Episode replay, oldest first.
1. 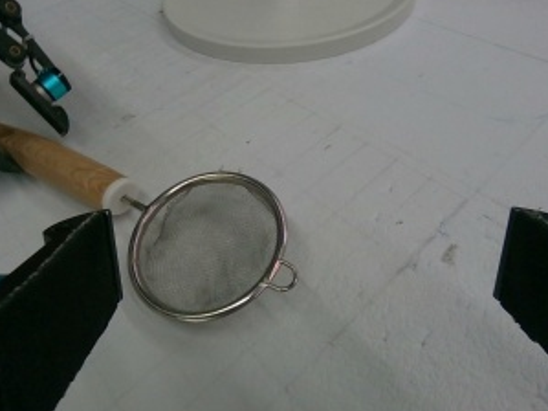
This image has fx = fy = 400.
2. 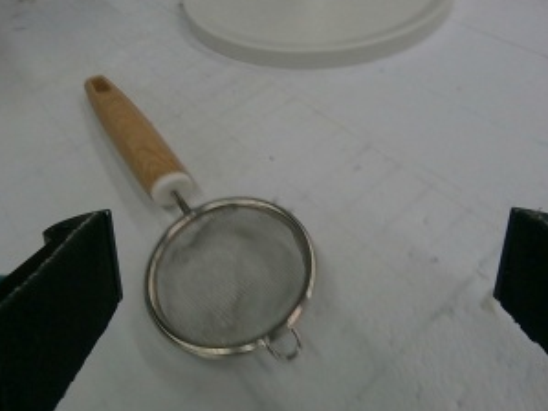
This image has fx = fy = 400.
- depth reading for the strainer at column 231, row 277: 6.7 in.
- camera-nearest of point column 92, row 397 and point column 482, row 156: Point column 92, row 397.
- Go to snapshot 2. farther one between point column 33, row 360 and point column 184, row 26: Point column 184, row 26.
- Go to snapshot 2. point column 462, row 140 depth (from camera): 8.1 in.
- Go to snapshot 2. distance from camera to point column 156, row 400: 5.5 in.
